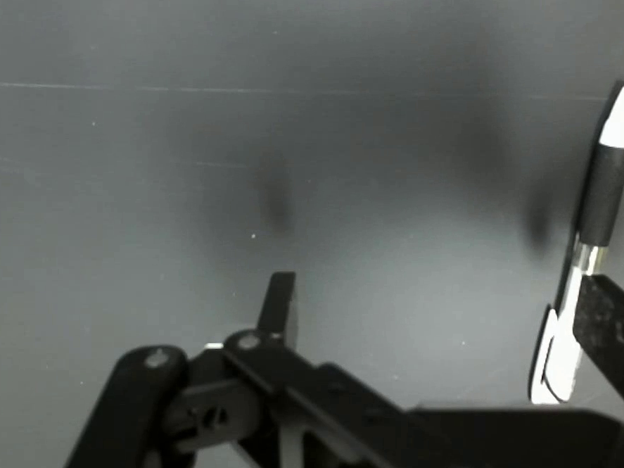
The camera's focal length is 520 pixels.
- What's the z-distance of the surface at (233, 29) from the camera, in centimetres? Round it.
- 17 centimetres
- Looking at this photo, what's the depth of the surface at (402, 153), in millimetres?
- 181 millimetres
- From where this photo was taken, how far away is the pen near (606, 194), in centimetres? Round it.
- 17 centimetres
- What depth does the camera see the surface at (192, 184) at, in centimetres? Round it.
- 19 centimetres
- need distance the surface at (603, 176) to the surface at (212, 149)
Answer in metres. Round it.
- 0.14 metres
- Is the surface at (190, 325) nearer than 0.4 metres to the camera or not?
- Yes
